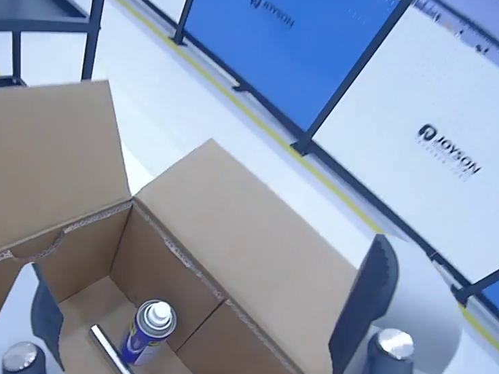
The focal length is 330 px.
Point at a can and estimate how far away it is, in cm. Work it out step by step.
Location: (153, 322)
Edge pixels: (131, 324), (162, 342)
Size in the image = sqrt((162 - 131)^2 + (342 - 324)^2) = 36 px
True size: about 3.6 cm
Distance = focal length * true size / size in the image = 330 * 3.6 / 36 = 33.0 cm
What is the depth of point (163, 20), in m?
2.751
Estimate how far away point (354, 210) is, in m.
2.124
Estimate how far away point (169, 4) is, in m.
2.611
